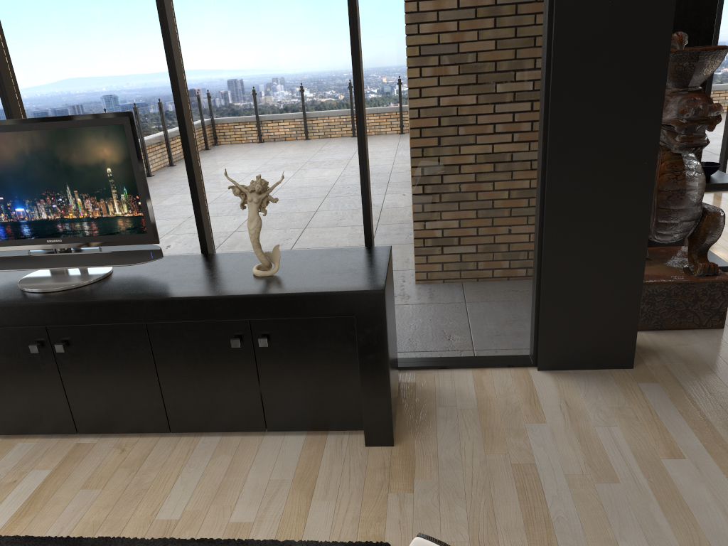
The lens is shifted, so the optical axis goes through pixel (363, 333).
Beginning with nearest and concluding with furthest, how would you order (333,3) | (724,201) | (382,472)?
(382,472), (333,3), (724,201)

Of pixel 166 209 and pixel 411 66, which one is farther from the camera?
pixel 166 209

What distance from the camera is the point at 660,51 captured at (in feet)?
8.75

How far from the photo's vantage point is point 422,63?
112 inches

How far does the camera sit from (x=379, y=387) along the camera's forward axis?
266cm

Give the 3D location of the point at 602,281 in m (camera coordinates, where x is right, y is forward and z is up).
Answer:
(1.18, 3.10, 0.25)

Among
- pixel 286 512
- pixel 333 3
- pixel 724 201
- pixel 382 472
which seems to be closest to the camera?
pixel 286 512

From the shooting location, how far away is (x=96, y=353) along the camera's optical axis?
2.81m

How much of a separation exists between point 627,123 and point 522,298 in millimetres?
957

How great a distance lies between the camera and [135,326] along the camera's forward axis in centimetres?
274

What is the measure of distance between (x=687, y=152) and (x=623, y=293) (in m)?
0.94

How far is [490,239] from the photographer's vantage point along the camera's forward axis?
3.16 meters

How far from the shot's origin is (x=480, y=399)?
3.09 meters

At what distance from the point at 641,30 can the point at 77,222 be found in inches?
101

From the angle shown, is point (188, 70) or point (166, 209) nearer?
point (188, 70)

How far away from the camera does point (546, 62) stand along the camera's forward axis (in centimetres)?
276

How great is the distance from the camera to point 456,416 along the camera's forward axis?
2.97m

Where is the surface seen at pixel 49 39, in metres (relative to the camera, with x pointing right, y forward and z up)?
(-1.48, 2.95, 1.38)

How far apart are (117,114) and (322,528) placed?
1.86 meters

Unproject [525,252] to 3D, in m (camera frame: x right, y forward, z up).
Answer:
(0.81, 3.17, 0.41)

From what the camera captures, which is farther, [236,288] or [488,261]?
[488,261]

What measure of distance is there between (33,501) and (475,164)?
2.47 metres

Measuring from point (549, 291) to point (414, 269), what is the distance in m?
0.69
